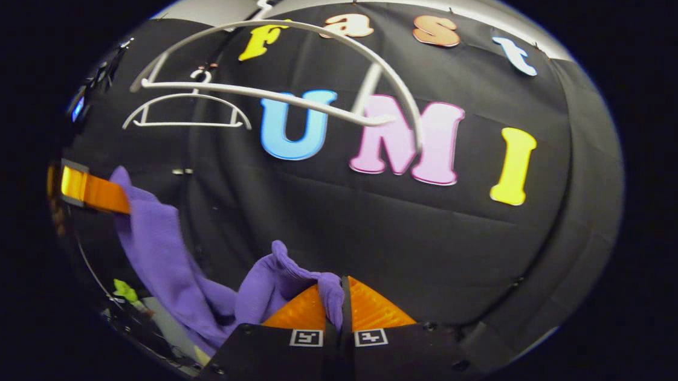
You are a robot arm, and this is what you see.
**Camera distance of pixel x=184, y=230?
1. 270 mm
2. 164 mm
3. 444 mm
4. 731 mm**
4. 731 mm

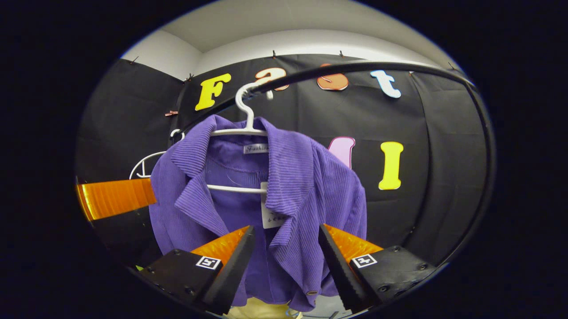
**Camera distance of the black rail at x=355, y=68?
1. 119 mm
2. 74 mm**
1. 119 mm

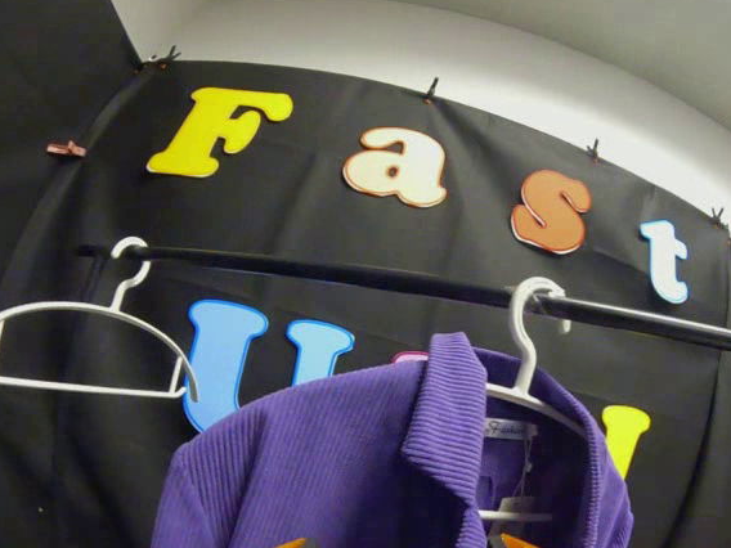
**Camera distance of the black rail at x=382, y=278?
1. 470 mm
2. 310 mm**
2. 310 mm

